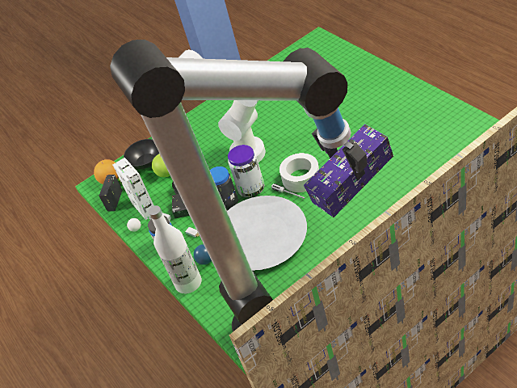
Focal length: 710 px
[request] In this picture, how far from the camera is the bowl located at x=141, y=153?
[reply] approximately 234 cm
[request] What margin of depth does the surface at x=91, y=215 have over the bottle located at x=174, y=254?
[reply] approximately 176 cm
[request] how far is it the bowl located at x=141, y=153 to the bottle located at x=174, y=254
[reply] approximately 63 cm
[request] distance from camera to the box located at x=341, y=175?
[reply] approximately 156 cm
